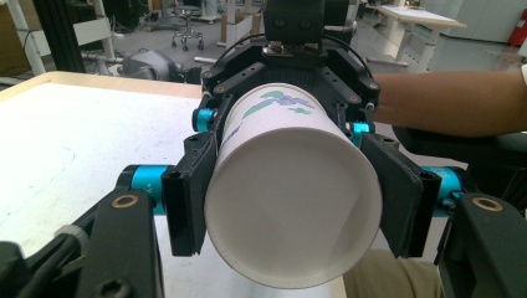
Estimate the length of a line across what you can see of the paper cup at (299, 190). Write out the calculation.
True span ≈ 5.2 cm
Opposite edges: (215, 168), (380, 212)
Apparent span = sqrt((380 - 215)^2 + (212 - 168)^2) = 171 px
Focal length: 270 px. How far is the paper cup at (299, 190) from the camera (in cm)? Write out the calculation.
Distance from the camera = focal length * true span / apparent span = 270 * 5.2 / 171 = 8.2 cm
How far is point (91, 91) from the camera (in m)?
0.499
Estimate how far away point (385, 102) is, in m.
0.299
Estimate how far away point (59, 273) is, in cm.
5.7
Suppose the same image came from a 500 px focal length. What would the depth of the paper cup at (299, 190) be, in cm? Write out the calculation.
Distance from the camera = focal length * true span / apparent span = 500 * 5.2 / 171 = 15.2 cm
